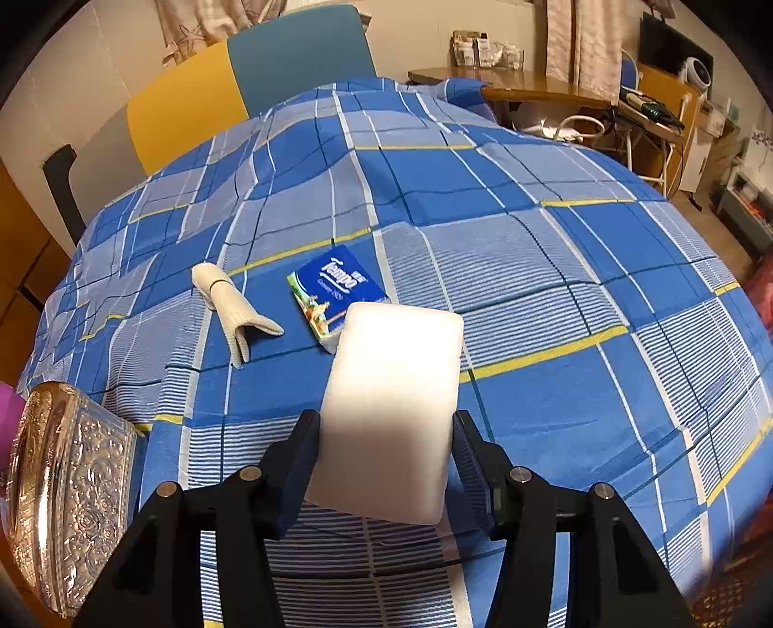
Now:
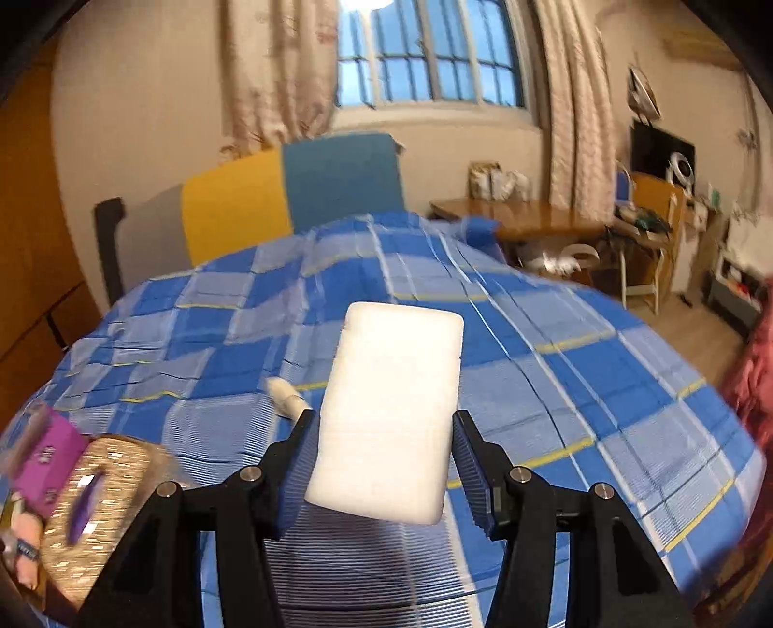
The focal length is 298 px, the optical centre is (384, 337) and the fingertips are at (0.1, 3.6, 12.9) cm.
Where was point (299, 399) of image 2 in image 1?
[229, 284]
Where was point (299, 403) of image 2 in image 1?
[227, 289]
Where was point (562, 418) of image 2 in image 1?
[585, 294]
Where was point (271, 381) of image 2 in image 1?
[197, 268]
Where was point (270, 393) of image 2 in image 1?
[197, 283]
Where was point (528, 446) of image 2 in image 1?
[542, 327]
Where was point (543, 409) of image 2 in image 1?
[559, 279]
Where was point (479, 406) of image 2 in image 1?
[473, 269]
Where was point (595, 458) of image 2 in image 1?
[631, 353]
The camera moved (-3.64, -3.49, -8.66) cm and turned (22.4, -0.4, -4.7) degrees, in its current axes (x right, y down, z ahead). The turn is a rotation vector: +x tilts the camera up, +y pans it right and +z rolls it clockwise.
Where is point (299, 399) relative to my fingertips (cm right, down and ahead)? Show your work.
Match in image 1: (229, 284)
Lens distortion: too large to triangulate
Depth ≈ 30.2 cm
Right of the camera ≈ -9.0 cm
Down from the camera ≈ 6.5 cm
From the fingertips = (right, down, depth) − fingertips = (-9.0, 6.5, 30.2) − (0.1, 3.6, 12.9) = (-9.1, 2.9, 17.3) cm
Would the fingertips close on that exact spot? no
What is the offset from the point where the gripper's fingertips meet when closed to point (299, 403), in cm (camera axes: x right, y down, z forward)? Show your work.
Match in image 1: (227, 289)
Lens distortion: too large to triangulate
Depth ≈ 29.6 cm
Right of the camera ≈ -8.9 cm
Down from the camera ≈ 6.8 cm
From the fingertips = (right, down, depth) − fingertips = (-8.9, 6.8, 29.6) − (0.1, 3.6, 12.9) = (-9.0, 3.2, 16.7) cm
Would the fingertips close on that exact spot? no
